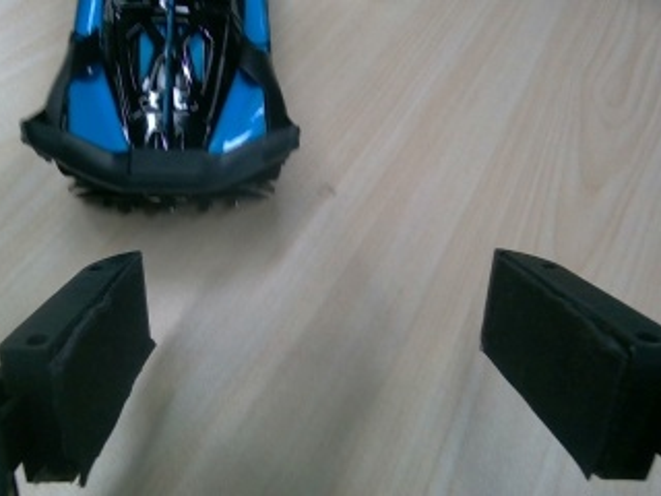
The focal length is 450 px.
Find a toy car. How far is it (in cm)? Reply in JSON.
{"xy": [164, 125], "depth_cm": 12.8}
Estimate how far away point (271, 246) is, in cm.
14.1
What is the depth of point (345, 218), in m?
0.149
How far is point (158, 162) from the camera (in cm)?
11.4
